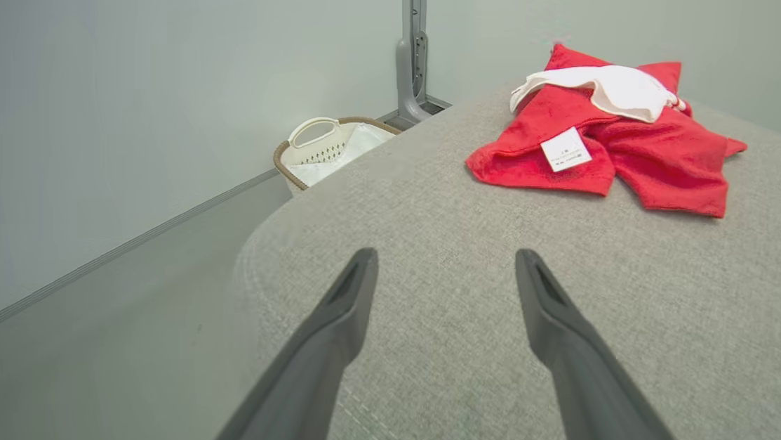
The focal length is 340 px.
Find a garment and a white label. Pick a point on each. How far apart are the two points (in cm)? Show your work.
Garment: at (665, 154), depth ≈ 23.2 cm
White label: at (565, 151), depth ≈ 23.7 cm
Difference in the image plane ≈ 6.7 cm
Depth difference = 23.7 - 23.2 = 0.5 cm
Distance = √(difference in the image plane² + depth difference²) = √(6.7² + 0.5²) = 6.7 cm
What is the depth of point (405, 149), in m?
0.283
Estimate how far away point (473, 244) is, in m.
0.213
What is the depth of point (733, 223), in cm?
23.5
